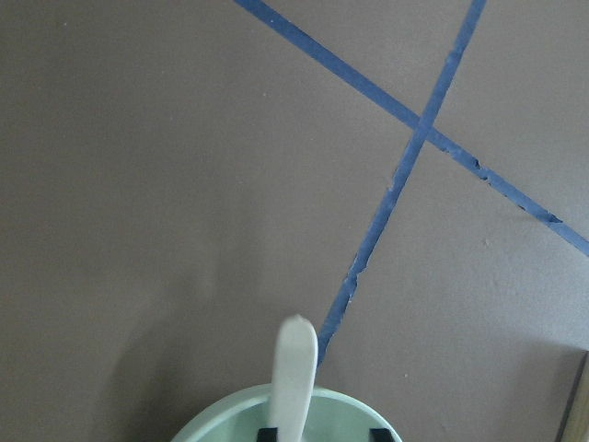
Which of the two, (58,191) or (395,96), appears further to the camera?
(395,96)

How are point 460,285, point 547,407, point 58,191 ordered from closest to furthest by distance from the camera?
point 58,191 → point 460,285 → point 547,407

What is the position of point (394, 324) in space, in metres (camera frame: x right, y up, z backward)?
(0.063, -0.064, -0.270)

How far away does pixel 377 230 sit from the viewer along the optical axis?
26.5cm

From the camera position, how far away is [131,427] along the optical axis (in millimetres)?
216

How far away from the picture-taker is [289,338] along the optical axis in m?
0.234

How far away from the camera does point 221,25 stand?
0.762 ft

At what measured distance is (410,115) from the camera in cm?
27.3

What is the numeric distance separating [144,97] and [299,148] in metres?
0.087

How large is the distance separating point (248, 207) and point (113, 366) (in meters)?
0.106

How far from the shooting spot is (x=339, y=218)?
25.6cm

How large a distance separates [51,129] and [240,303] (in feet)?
0.420

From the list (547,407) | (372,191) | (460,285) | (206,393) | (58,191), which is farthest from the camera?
(547,407)

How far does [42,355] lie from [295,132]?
0.173m

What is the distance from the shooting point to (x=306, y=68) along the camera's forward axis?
0.818 feet

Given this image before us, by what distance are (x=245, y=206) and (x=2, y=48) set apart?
5.35 inches

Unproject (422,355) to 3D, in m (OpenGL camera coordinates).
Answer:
(0.083, -0.086, -0.277)

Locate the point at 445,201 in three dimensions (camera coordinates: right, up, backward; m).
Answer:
(0.100, 0.015, -0.283)

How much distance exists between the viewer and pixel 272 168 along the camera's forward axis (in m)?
0.242

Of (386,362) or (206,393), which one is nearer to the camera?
(206,393)

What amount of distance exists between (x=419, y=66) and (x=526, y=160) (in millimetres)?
108

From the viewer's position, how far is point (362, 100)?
262 millimetres

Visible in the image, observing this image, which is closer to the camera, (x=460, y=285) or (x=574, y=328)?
(x=460, y=285)
